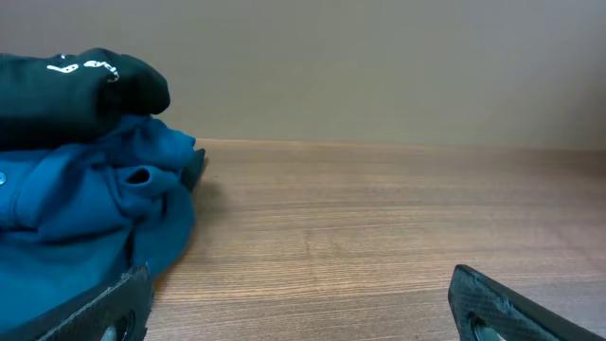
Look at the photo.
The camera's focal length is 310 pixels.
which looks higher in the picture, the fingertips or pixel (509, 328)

The fingertips.

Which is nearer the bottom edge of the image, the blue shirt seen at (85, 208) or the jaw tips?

The jaw tips.

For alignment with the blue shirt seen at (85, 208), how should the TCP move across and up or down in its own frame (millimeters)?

Left 174mm and down 62mm.

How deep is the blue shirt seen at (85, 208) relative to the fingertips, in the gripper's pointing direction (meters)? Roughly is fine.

0.13m.

